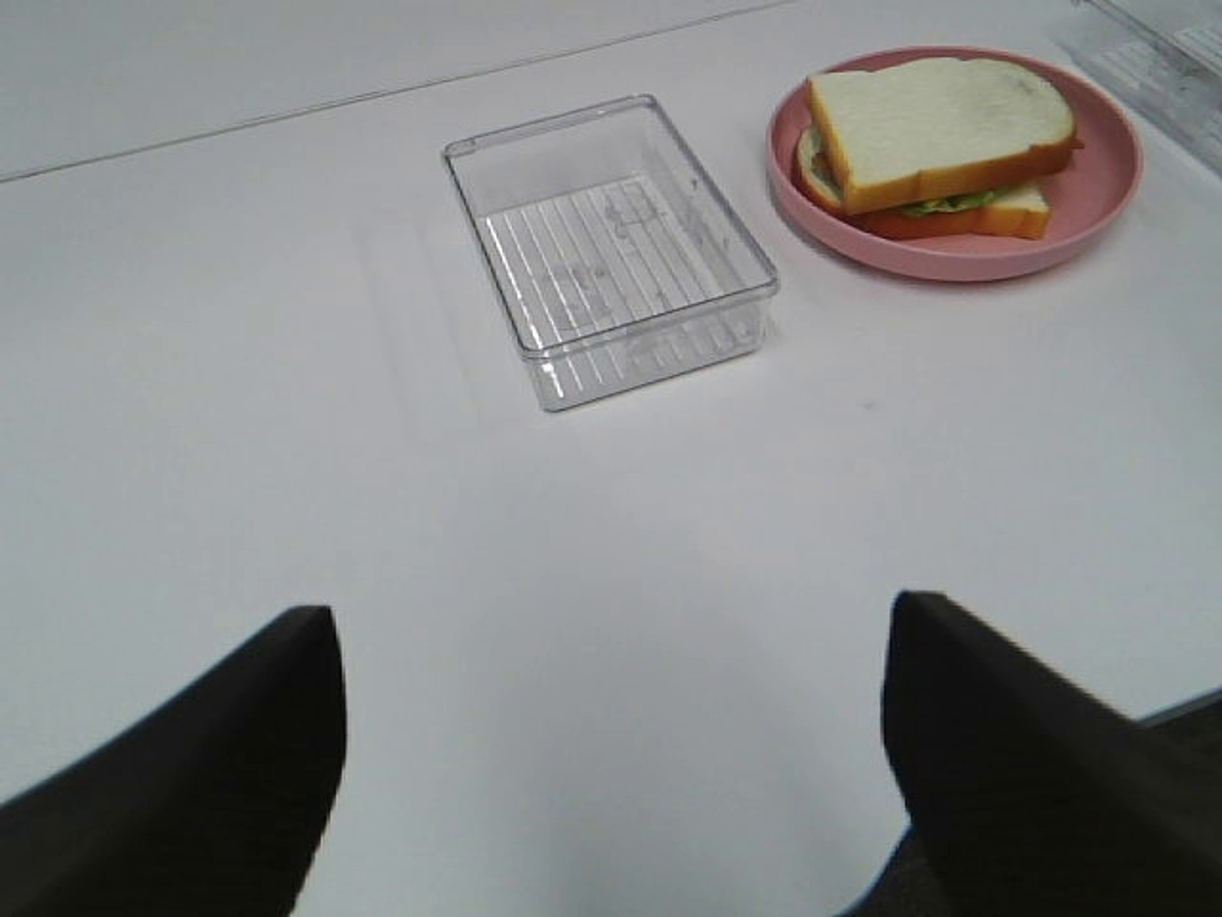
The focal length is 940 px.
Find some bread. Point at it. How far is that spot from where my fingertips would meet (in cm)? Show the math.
Where the fingertips would meet: at (606, 664), depth ≈ 12.1 cm
Bread: at (923, 128), depth ≈ 52.1 cm
Ahead = object depth - fingertip depth = 52.1 - 12.1 = 40.0 cm
Right of the fingertips ≈ 17.3 cm
Down from the fingertips ≈ -19.0 cm
Distance = sqrt(ahead^2 + right^2 + down^2) = sqrt(40.0^2 + 17.3^2 + (-19.0)^2) = 47.5 cm
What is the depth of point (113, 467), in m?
0.473
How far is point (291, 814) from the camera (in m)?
0.102
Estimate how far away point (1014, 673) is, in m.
0.095
